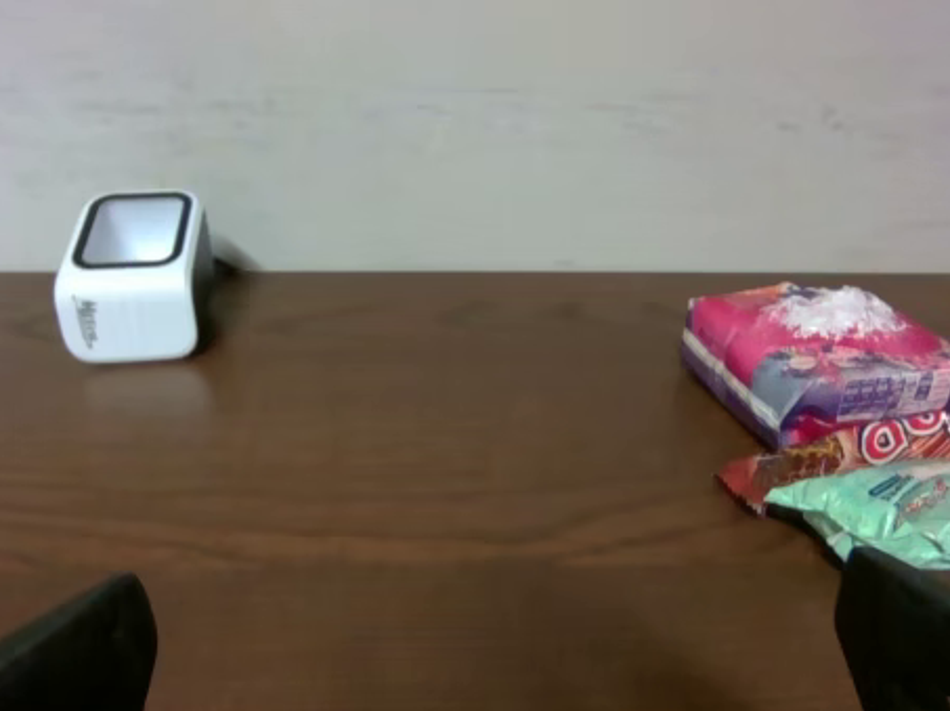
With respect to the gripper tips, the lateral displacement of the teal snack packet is 21 cm to the right.
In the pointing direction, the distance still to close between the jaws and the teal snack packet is 18 cm.
